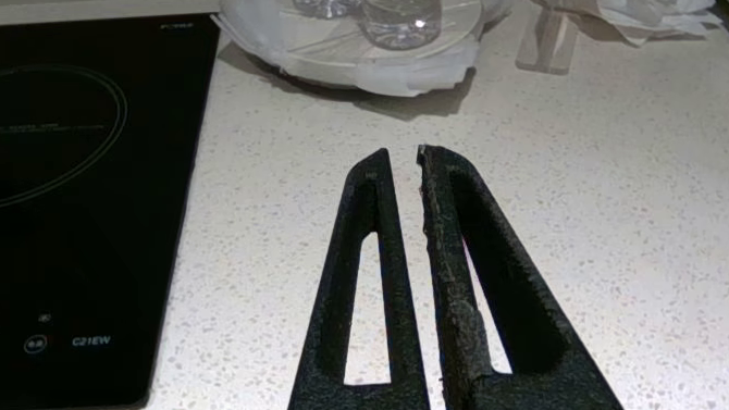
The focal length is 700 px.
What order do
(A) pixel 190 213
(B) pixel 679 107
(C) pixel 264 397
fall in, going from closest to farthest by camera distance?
(C) pixel 264 397, (A) pixel 190 213, (B) pixel 679 107

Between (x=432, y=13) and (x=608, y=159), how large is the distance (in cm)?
17.8

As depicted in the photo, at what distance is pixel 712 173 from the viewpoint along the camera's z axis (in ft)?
1.594

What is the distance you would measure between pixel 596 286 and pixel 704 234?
0.088 metres

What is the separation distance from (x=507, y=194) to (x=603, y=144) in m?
0.095

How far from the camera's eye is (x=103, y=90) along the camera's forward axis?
57.3cm

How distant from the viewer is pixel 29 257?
43.7 cm

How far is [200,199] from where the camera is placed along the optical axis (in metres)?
0.479

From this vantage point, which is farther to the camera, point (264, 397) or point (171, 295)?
point (171, 295)

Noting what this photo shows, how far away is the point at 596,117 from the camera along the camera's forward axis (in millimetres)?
536

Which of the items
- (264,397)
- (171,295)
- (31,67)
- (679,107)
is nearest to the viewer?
(264,397)

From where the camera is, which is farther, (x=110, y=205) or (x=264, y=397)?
(x=110, y=205)

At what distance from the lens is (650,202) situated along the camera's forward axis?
0.467 m

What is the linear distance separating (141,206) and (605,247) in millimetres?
301

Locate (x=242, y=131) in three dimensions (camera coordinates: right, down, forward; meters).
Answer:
(-0.094, -0.056, 0.536)

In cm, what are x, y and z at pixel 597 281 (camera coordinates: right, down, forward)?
(13.8, 4.5, 41.9)

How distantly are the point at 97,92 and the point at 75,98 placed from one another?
1.7cm

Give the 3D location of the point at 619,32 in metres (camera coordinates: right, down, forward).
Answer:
(0.226, -0.153, 0.621)

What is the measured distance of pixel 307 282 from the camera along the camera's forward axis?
0.422 meters

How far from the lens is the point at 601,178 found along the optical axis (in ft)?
1.590

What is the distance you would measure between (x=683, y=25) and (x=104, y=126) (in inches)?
19.45

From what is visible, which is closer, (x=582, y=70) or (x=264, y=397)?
(x=264, y=397)

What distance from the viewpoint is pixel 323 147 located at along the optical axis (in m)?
0.519
